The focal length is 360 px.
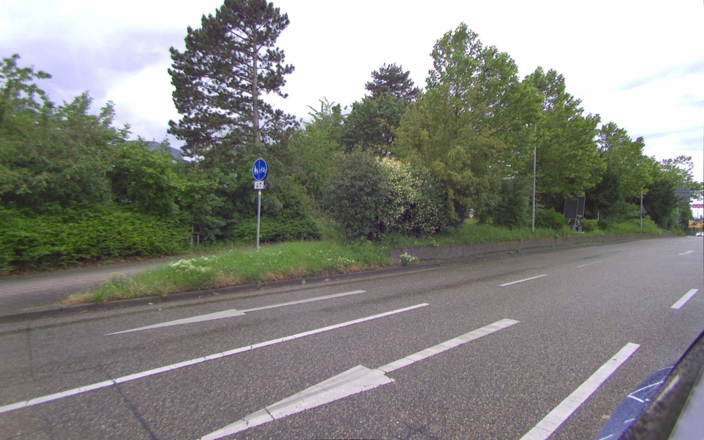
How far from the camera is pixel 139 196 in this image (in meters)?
15.2

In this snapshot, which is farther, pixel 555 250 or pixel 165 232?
pixel 555 250

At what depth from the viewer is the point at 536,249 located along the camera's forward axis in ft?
61.7

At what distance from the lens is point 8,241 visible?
910 cm

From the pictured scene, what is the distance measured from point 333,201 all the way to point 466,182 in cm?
538

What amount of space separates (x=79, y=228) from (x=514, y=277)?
12.5 meters

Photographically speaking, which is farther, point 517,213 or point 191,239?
point 517,213

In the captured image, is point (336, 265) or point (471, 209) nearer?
point (336, 265)

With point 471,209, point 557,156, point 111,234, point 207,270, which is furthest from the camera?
point 557,156

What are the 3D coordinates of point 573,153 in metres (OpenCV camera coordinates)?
(14.21, -3.76, 22.84)

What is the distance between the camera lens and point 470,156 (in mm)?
14496

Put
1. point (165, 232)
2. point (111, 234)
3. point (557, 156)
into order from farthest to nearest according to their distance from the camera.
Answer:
point (557, 156), point (165, 232), point (111, 234)

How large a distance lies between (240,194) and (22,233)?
33.5 feet

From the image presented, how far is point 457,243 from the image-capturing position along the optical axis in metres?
14.7

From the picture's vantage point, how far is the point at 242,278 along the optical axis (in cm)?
822

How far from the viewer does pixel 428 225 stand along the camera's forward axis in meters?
14.0

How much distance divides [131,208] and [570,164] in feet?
79.5

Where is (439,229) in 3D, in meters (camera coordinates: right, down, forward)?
(4.27, 0.60, 16.88)

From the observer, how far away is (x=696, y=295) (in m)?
7.44

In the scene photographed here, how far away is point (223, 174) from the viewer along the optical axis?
60.2ft

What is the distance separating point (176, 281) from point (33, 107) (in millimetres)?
9374

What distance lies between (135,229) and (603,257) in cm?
1827

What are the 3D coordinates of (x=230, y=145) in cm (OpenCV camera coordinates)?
(-613, -359, 1916)
